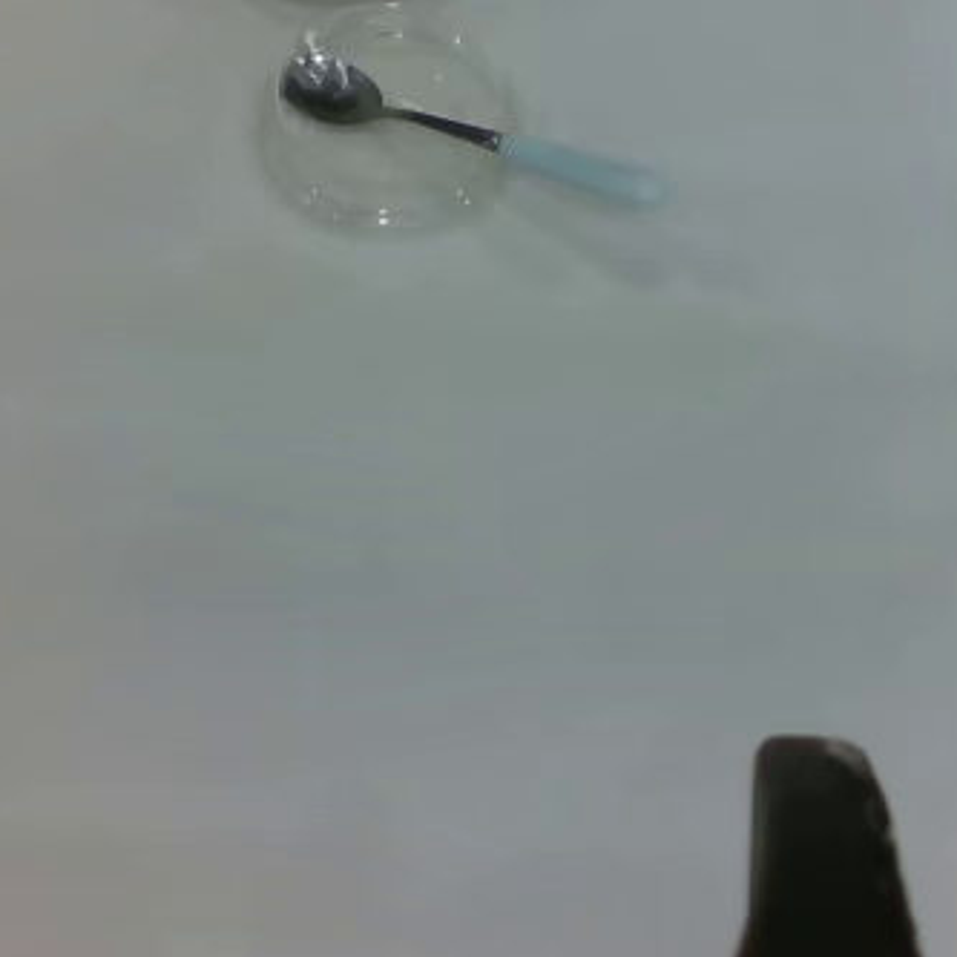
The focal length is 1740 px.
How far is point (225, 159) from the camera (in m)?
0.569
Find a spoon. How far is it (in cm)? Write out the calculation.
Pixel: (320, 84)
Edge pixels: (286, 73), (651, 206)
Size in the image = sqrt((651 - 286)^2 + (206 - 73)^2) = 388 px
True size ≈ 12.9 cm
Depth = focal length * true size / size in the image = 1740 * 12.9 / 388 = 57.9 cm
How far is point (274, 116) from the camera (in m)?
0.578
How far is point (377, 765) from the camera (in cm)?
46.9
